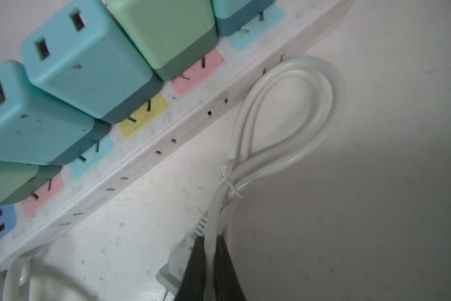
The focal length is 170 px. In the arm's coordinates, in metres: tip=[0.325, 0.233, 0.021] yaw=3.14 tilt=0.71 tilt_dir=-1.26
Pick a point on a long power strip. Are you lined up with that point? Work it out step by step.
Long power strip: at (309, 19)
Spot straight below the gripper: (212, 238)
Error right in the image ≈ 0.063 m
Error up in the image ≈ 0.116 m
Image right, in the arm's axes = (cos(yaw), sin(yaw)) = (cos(3.14), sin(3.14)) = (-1.000, 0.002)
Image up, in the arm's axes = (-sin(yaw), cos(yaw)) = (-0.002, -1.000)
Move = error right · image right + error up · image up = 0.063 · (-1.000, 0.002) + 0.116 · (-0.002, -1.000) = (-0.063, -0.116) m
New position = tip + move = (0.325, 0.233) + (-0.063, -0.116) = (0.262, 0.117) m
Distance to move = √((-0.063)² + (-0.116)²) = 0.132 m
Lined up (within 0.02 m)? 0.132 ≥ 0.02, so no
